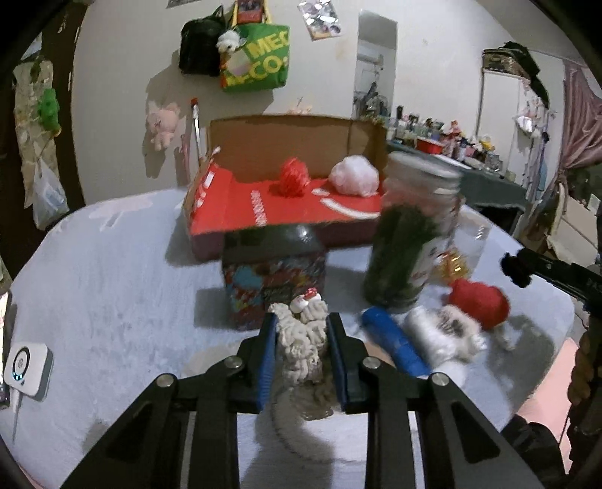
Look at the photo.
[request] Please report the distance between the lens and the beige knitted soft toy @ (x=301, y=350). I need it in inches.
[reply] 4.1 in
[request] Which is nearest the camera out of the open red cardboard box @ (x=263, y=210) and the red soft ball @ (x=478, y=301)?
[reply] the red soft ball
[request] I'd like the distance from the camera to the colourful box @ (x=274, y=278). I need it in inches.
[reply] 5.8 in
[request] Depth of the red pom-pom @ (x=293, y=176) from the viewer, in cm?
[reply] 35.0 cm
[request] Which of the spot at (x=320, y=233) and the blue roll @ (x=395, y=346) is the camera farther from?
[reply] the spot at (x=320, y=233)
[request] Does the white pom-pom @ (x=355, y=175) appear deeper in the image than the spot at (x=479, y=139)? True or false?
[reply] false
